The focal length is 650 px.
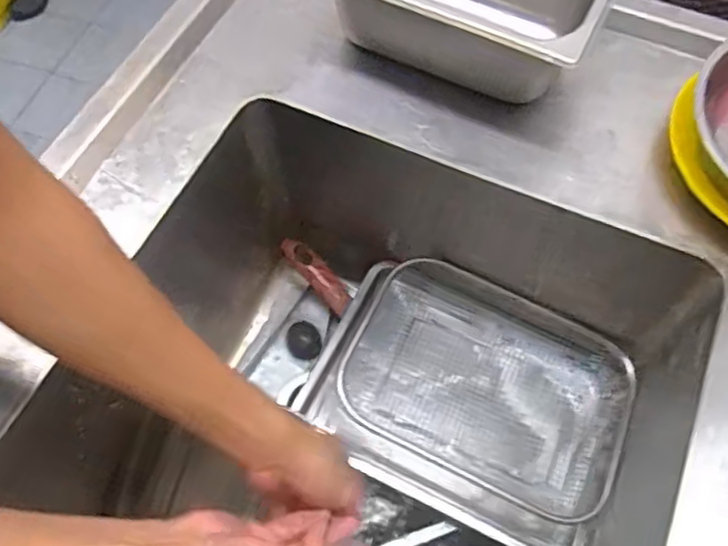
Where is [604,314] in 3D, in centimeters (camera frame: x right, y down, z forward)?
(25.4, 4.4, 67.7)

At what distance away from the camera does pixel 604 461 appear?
68.3cm

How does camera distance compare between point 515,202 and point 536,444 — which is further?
point 536,444

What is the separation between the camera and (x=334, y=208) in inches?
29.38

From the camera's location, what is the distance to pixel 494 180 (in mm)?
575

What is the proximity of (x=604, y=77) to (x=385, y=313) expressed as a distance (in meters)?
0.349

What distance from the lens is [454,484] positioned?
67.7cm

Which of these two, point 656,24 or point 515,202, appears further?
point 656,24

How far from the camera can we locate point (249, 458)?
49.1cm

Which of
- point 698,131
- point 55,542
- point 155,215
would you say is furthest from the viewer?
point 155,215

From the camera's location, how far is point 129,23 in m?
1.996

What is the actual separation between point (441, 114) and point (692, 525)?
39.8cm

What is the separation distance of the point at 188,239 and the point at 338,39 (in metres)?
0.370

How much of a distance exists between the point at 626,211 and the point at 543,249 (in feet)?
0.319

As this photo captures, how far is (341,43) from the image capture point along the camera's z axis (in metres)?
0.648

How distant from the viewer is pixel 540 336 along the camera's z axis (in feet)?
2.474

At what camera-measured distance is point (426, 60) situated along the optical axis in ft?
2.081

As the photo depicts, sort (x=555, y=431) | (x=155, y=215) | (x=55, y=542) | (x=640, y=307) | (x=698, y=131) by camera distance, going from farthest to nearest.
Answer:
(x=555, y=431)
(x=640, y=307)
(x=155, y=215)
(x=698, y=131)
(x=55, y=542)

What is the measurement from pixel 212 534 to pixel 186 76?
0.420 metres

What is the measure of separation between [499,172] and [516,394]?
28.2 centimetres

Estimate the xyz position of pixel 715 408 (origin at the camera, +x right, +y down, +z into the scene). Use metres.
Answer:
(0.259, 0.100, 0.469)

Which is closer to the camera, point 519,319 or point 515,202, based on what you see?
point 515,202

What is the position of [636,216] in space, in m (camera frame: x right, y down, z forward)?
(0.235, -0.049, 0.550)
